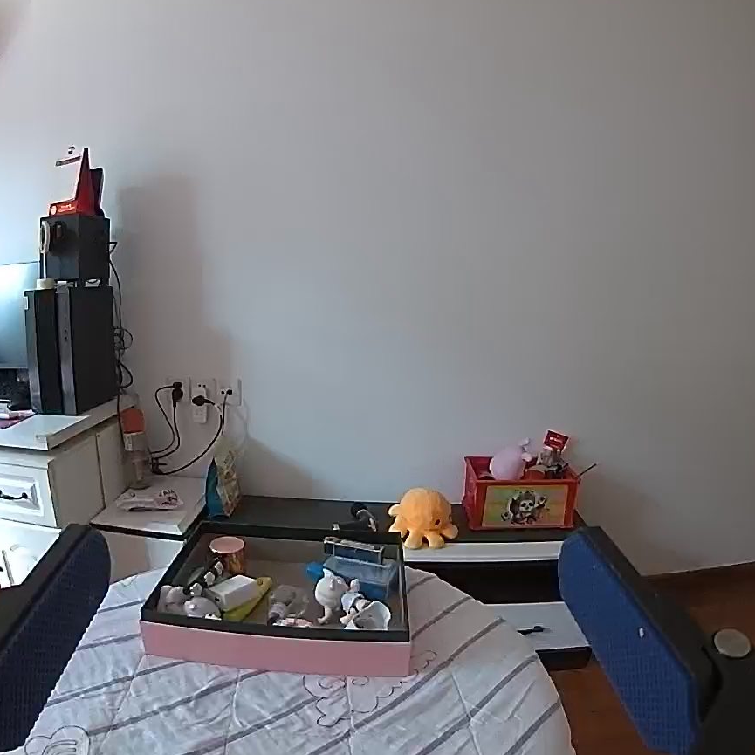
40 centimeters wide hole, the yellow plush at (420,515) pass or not yes
